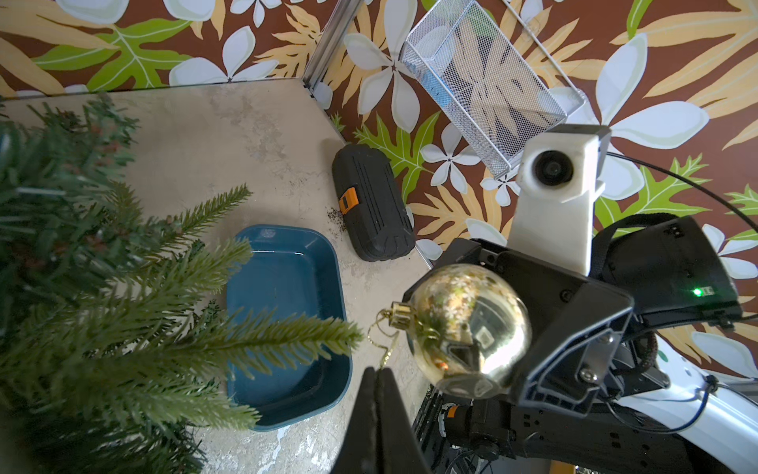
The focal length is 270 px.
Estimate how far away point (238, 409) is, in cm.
13.4
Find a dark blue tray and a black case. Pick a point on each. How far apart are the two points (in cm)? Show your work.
Dark blue tray: pixel (288, 280), depth: about 44.6 cm
Black case: pixel (377, 222), depth: about 54.1 cm
Gap across the image: about 17.7 cm
Depth gap = 54.1 - 44.6 = 9.5 cm
Distance = sqrt(gap across the image^2 + depth gap^2) = sqrt(17.7^2 + 9.5^2) = 20.1 cm
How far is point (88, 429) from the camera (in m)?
0.094
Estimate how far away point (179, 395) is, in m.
0.116
